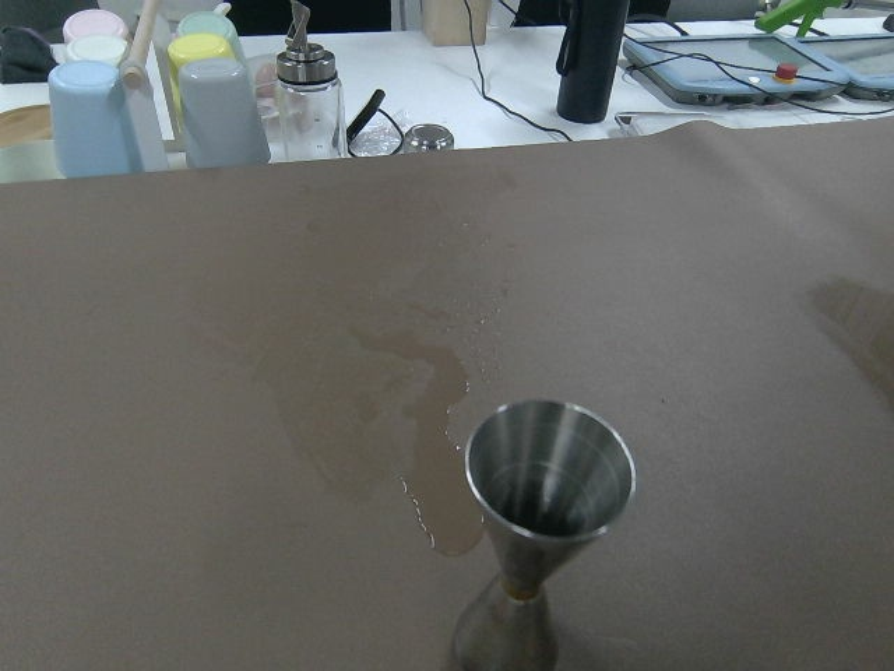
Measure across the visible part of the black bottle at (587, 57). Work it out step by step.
Real span: about 7.4 cm
Opposite edges: (560, 52), (616, 64)
Span in pixels = sqrt((616 - 560)^2 + (64 - 52)^2) = 57 px
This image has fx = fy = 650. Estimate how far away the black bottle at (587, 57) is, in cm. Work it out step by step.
Distance from the camera = focal length * real span / span in pixels = 650 * 7.4 / 57 = 84.4 cm
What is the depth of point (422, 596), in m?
0.272
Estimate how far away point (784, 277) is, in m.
0.458
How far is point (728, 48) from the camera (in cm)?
107.5
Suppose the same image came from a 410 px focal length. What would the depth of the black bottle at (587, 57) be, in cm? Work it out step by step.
Distance from the camera = focal length * real span / span in pixels = 410 * 7.4 / 57 = 53.2 cm
